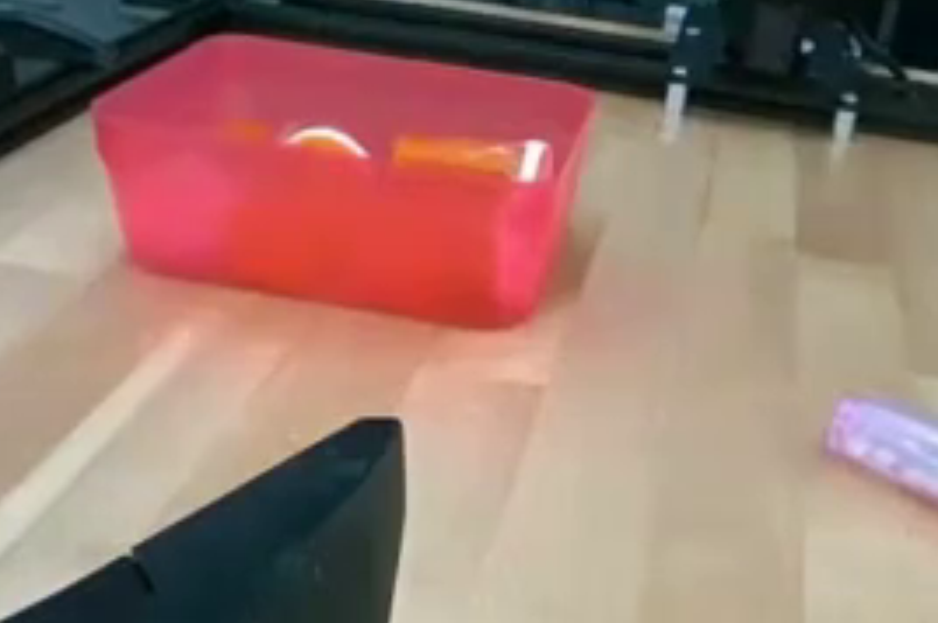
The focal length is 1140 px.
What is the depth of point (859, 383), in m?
0.442
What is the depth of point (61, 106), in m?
0.584
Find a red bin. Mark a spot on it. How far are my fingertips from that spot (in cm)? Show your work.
Where the fingertips would meet: pixel (696, 482), depth ≈ 11.0 cm
Red bin: pixel (351, 180), depth ≈ 41.3 cm
Forward = object depth - fingertip depth = 41.3 - 11.0 = 30.3 cm
Right of the fingertips ≈ -9.7 cm
Down from the fingertips ≈ -5.7 cm
Straight-line distance = sqrt(forward^2 + right^2 + down^2) = sqrt(30.3^2 + (-9.7)^2 + (-5.7)^2) = 32.3 cm
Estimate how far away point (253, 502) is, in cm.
8.6
